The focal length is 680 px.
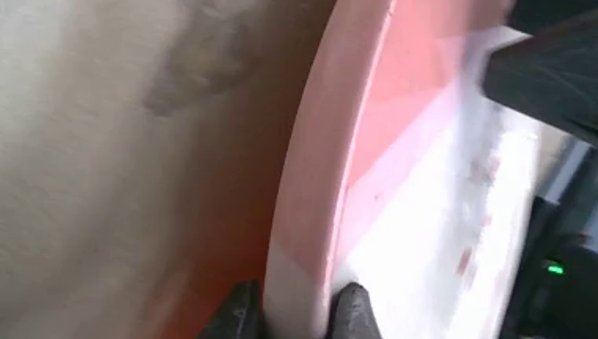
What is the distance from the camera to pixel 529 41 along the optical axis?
0.595 ft

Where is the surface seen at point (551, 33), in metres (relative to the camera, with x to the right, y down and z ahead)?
(0.067, -0.036, 0.178)

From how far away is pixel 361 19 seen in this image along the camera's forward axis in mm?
126

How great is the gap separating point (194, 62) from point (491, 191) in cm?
16.2

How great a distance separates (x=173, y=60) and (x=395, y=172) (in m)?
0.078

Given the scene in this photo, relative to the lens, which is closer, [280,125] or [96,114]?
[96,114]

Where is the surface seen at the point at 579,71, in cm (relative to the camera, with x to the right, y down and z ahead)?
(7.4, -2.6, 17.4)

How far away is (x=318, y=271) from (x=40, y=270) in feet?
0.181

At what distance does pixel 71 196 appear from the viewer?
0.432ft

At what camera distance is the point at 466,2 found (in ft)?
0.664

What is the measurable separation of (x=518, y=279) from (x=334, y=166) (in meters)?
0.314

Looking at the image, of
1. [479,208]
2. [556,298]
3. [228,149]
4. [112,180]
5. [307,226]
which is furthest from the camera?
[556,298]

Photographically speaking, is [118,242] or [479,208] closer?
[118,242]

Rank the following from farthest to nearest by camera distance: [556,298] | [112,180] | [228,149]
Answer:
1. [556,298]
2. [228,149]
3. [112,180]

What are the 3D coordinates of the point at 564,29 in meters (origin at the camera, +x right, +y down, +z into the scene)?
(0.070, -0.037, 0.175)

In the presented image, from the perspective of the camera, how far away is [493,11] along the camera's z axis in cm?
22.1

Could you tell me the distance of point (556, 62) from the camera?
0.176 meters

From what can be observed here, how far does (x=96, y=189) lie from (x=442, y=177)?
12.6 cm

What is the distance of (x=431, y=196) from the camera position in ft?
0.729

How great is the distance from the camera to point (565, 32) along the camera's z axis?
0.565 ft

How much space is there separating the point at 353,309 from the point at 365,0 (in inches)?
2.25

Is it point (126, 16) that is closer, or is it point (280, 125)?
point (126, 16)

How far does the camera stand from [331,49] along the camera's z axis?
0.126 meters
